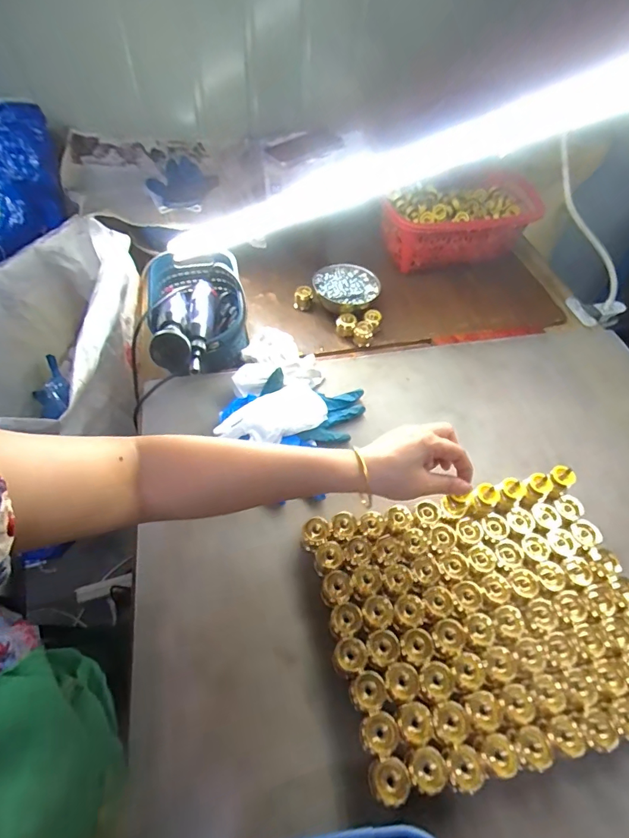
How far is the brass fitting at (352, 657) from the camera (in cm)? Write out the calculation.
Edges: (350, 637), (350, 676)
Physical span ~ 3.9 cm
Span in the image = 676 - 637 = 39 px
Focal length ~ 430 px
Depth = focal length * physical span / span in the image = 430 * 3.9 / 39 = 43.0 cm
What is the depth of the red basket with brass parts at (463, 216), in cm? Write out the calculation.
Edges: (382, 236), (543, 203)
Physical span ~ 30.7 cm
Span in the image = sqrt((543 - 382)**2 + (236 - 203)**2) = 164 px
Depth = focal length * physical span / span in the image = 430 * 30.7 / 164 = 80.5 cm
